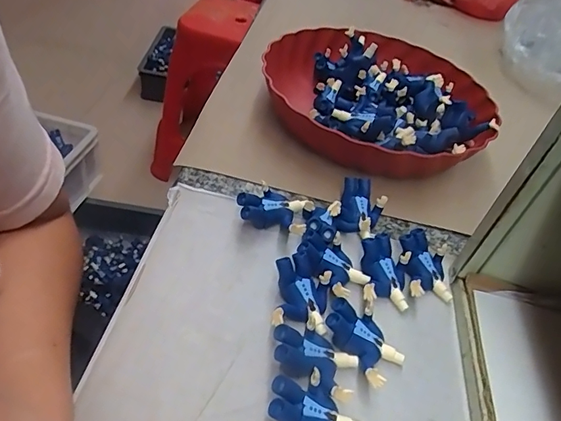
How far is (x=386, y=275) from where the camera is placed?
0.335 m

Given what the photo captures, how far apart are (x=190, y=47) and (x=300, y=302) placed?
1059 mm

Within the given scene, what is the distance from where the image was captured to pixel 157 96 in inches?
67.19

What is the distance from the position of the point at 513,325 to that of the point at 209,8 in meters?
1.202

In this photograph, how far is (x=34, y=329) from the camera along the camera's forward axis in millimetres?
242

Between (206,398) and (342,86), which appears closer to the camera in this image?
(206,398)

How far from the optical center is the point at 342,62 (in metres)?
0.503

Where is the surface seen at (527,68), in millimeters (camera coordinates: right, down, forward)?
(343, -198, 636)

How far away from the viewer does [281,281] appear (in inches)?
12.28

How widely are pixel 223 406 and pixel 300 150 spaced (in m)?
0.258

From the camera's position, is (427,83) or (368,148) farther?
(427,83)

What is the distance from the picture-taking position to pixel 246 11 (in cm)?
131.0

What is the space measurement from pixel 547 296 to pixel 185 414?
26.5 cm

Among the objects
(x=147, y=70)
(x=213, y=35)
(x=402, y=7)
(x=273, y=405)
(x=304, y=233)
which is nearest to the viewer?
(x=273, y=405)

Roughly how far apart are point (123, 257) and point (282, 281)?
95.7 cm

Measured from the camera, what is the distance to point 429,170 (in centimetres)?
41.8

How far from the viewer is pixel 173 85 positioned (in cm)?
129.2

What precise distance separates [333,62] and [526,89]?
290mm

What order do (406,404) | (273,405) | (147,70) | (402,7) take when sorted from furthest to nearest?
(147,70)
(402,7)
(406,404)
(273,405)

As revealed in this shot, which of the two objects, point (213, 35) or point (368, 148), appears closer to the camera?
point (368, 148)

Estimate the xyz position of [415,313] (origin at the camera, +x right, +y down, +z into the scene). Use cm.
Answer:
(9.9, 7.5, 33.3)

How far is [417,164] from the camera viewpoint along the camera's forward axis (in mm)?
405

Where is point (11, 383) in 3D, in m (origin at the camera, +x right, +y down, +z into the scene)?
(-0.126, 0.081, 0.210)
